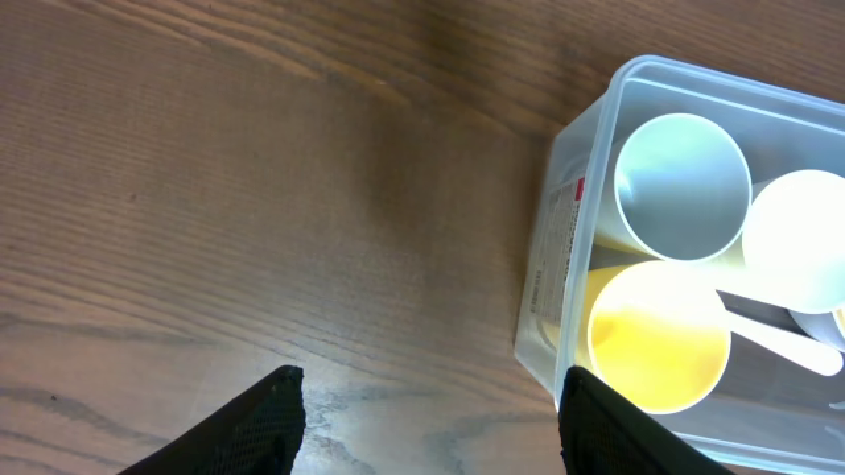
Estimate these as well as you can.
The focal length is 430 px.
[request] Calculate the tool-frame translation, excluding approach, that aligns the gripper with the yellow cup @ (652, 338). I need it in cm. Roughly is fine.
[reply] Go 13 centimetres to the right and 9 centimetres down.
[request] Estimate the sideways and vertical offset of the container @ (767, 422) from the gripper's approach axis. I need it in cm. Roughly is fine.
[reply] Aligning the claw with the container @ (767, 422) in the tool frame takes 25 centimetres to the right and 19 centimetres down.
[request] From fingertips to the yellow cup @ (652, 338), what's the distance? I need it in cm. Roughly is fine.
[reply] About 21 centimetres from the yellow cup @ (652, 338).
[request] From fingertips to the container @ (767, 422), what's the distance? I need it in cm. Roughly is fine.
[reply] About 35 centimetres from the container @ (767, 422).
